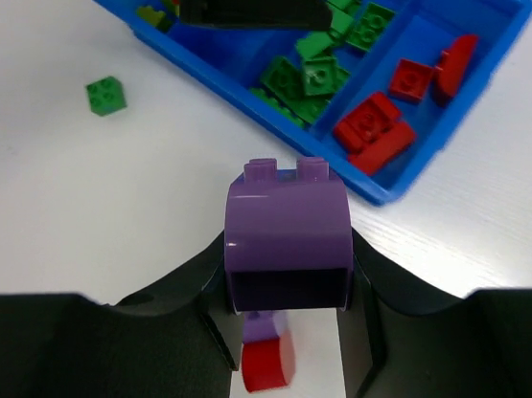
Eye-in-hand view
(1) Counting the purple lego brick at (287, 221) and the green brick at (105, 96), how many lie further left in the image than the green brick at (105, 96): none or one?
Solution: none
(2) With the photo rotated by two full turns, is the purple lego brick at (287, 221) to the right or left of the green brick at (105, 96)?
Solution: right
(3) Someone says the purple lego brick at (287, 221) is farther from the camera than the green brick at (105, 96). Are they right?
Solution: no
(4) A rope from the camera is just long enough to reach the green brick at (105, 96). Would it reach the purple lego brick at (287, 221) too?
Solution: yes
